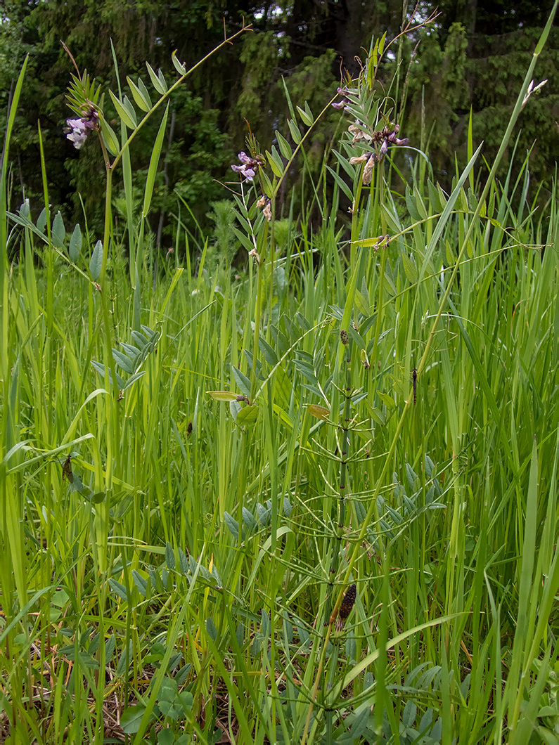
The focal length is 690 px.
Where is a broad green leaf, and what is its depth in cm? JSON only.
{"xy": [153, 164], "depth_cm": 44.2}
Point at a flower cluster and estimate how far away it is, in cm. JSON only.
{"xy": [375, 139], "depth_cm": 36.8}
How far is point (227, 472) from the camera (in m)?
0.444
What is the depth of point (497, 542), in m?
0.488
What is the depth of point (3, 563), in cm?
38.7
